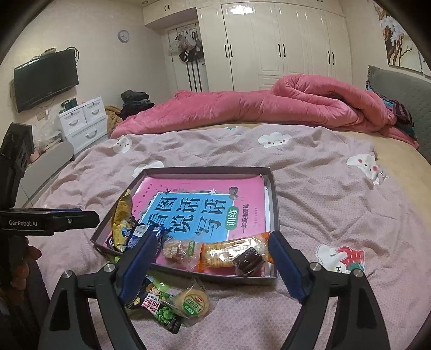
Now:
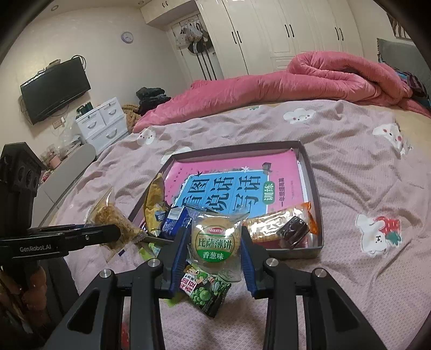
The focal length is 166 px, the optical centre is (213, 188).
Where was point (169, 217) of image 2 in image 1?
[134, 233]
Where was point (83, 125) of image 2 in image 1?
[65, 121]
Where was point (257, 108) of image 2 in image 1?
[233, 128]
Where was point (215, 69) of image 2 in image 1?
[202, 80]
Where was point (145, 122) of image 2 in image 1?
[124, 128]
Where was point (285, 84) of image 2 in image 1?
[266, 105]
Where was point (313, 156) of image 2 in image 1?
[282, 184]
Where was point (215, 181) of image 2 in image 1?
[182, 201]
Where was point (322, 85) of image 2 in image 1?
[303, 109]
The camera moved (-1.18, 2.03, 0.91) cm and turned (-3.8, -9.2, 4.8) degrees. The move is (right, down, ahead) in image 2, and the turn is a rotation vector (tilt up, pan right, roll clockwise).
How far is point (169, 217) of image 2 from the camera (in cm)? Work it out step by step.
Same point in image 1: (134, 233)
Lens distortion: too large to triangulate
Depth ≈ 24.7 cm
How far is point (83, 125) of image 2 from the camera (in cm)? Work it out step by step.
Same point in image 1: (65, 121)
Lens distortion: too large to triangulate
Depth ≈ 103.8 cm
